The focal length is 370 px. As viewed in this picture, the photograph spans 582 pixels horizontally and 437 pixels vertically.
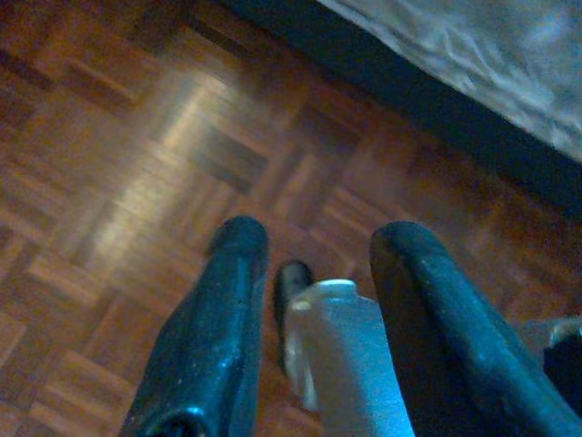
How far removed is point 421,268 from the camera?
7.3cm

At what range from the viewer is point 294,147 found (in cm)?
65.2

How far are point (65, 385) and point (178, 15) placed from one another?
66.4 centimetres

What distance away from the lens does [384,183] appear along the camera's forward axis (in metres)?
0.665

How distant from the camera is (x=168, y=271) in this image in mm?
619

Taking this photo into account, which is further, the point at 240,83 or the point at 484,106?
the point at 240,83

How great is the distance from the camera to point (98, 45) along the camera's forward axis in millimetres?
627

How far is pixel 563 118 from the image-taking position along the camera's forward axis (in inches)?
16.72

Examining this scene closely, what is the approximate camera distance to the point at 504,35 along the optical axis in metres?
0.371

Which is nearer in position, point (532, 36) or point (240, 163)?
point (532, 36)

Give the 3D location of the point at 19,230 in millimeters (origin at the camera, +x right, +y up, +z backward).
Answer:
(-457, -18, -609)

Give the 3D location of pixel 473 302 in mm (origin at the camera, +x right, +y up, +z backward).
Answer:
(32, -15, -64)

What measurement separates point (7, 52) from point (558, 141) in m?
0.861

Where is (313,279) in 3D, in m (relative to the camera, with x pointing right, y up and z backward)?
(0.039, -0.104, -0.643)

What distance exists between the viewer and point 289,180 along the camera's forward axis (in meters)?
0.654

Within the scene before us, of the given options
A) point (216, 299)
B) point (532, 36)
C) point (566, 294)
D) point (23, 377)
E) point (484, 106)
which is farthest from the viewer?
point (566, 294)

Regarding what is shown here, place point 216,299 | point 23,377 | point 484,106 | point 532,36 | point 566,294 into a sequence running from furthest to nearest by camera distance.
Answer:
point 566,294 → point 23,377 → point 484,106 → point 532,36 → point 216,299

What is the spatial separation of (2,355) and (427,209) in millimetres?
776

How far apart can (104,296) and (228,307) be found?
0.639 metres

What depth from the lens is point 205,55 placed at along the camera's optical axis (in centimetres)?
63.9

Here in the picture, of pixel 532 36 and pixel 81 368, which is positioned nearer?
pixel 532 36

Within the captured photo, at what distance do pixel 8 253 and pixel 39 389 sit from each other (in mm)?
232

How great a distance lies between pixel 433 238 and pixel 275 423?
2.174 feet
